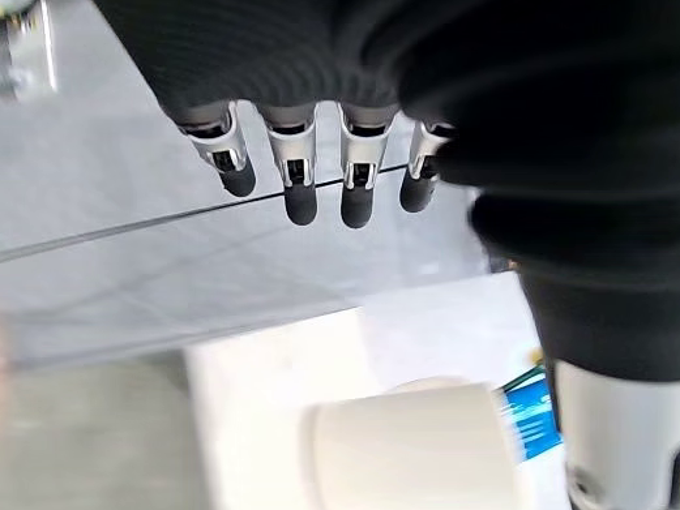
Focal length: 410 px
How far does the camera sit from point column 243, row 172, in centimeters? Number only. 16.3
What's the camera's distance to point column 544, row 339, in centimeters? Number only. 8.7
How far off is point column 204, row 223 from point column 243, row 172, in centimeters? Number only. 56.0
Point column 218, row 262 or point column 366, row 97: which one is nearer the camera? point column 366, row 97
